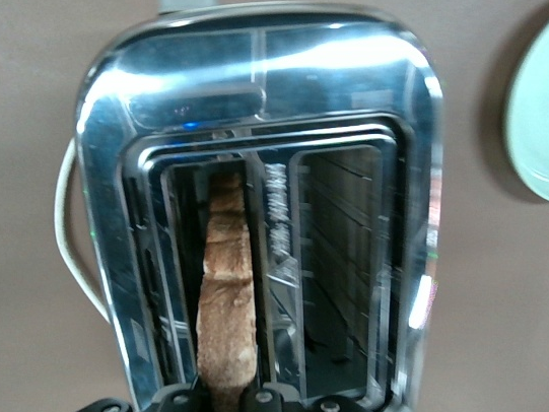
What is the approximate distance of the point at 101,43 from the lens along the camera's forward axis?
0.965 feet

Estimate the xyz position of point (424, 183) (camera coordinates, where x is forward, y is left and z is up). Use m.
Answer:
(0.176, -0.066, 0.010)

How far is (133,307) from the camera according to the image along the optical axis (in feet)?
0.55

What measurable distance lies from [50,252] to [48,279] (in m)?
0.03

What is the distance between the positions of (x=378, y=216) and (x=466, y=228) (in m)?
0.28

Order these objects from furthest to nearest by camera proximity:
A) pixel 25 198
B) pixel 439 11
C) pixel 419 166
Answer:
1. pixel 439 11
2. pixel 25 198
3. pixel 419 166

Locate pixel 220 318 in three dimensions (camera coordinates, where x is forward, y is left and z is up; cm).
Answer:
(12.6, 1.8, -3.6)

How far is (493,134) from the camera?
0.38 metres

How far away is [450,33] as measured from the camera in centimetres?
34.7

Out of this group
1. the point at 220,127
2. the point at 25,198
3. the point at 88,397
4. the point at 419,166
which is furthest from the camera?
the point at 88,397

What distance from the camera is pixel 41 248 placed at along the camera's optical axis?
328mm

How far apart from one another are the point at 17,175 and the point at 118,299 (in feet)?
0.69

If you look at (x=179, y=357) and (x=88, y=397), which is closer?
(x=179, y=357)

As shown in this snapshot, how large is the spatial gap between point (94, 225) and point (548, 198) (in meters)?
0.42

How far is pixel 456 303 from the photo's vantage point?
43.9 cm

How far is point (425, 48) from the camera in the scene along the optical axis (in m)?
0.35

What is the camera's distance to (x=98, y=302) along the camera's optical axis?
1.137ft

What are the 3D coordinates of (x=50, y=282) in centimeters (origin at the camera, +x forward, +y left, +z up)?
(33.8, 20.0, -6.8)

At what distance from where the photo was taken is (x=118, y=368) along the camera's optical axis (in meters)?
0.38

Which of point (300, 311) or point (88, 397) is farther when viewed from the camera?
point (88, 397)

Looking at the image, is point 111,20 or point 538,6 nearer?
point 111,20

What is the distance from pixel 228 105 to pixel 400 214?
9.0 cm

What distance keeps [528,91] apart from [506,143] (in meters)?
0.05
